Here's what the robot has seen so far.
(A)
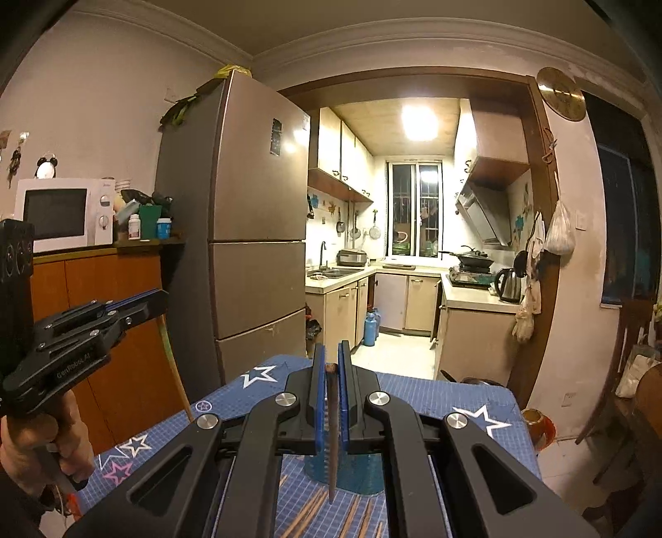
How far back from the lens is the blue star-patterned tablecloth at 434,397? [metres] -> The blue star-patterned tablecloth at 434,397 has a depth from the camera of 0.56 metres.
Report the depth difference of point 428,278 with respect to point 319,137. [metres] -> The depth offset of point 428,278 relative to point 319,137 is 1.01 metres.
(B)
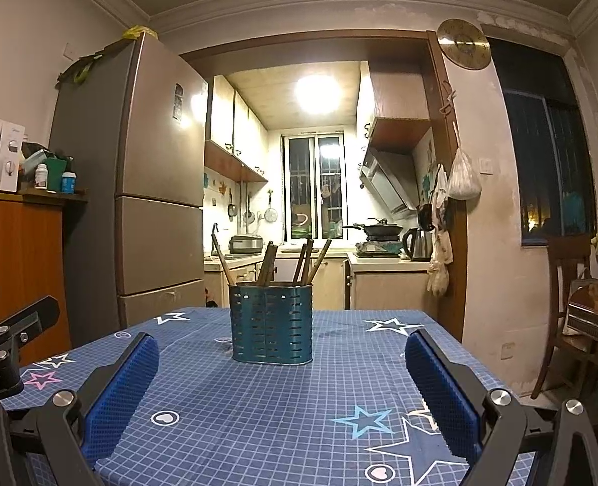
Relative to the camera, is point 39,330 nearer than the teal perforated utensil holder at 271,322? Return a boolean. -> True
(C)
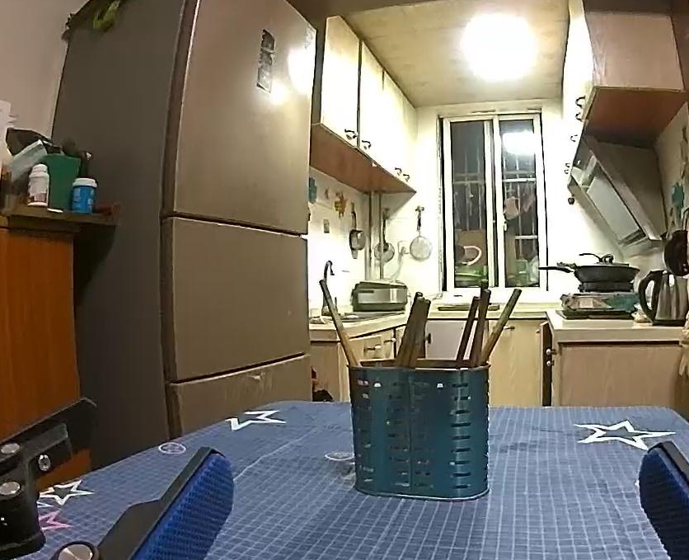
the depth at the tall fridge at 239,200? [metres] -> The tall fridge at 239,200 lies at roughly 1.21 metres from the camera.
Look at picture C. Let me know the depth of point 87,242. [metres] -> The distance from the camera to point 87,242 is 1.17 metres.
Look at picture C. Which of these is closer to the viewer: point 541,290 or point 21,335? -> Out of point 541,290 and point 21,335, closest to the camera is point 21,335.
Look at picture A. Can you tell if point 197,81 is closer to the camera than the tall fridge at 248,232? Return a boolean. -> False
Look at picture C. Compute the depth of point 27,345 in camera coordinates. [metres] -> The distance between the camera and point 27,345 comes out to 0.91 metres.
